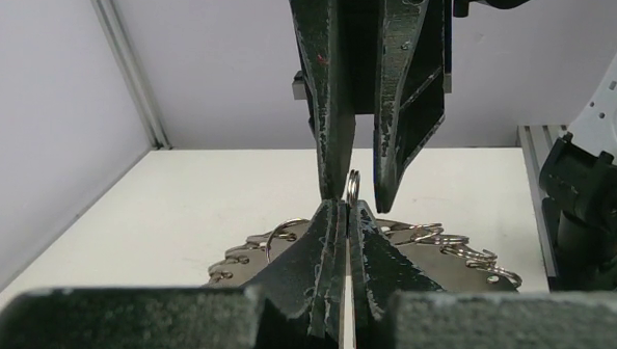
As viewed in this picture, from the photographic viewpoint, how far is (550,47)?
664mm

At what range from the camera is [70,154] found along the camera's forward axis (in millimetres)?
771

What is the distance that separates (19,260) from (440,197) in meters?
0.60

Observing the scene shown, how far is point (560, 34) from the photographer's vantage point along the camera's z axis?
2.129 feet

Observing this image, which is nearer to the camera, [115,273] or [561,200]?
[561,200]

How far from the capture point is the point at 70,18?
764 millimetres

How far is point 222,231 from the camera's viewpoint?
65.6cm

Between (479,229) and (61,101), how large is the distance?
66.7 centimetres

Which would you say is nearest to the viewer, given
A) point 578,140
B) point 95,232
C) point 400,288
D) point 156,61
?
point 400,288

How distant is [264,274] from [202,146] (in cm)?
91.4

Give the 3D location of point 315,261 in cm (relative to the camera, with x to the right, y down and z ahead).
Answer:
(0.2, 1.8, 9.3)

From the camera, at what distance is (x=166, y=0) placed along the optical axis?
31.74 inches

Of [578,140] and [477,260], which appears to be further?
[477,260]

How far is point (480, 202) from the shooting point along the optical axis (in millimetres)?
603

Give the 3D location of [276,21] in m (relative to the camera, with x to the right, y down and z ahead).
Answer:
(-0.053, -0.262, 0.768)

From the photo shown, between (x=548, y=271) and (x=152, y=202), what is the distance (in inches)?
23.12

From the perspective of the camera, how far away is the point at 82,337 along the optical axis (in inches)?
1.34

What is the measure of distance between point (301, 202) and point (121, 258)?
259mm

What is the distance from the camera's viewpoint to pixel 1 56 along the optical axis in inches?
25.99

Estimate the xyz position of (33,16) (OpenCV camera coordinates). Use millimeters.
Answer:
(-410, -238, 703)

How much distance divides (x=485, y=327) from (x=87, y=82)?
88.1cm

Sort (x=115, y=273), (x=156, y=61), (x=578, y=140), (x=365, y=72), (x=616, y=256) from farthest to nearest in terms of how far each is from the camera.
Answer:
(x=156, y=61)
(x=115, y=273)
(x=616, y=256)
(x=578, y=140)
(x=365, y=72)

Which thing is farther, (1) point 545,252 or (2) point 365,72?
(1) point 545,252
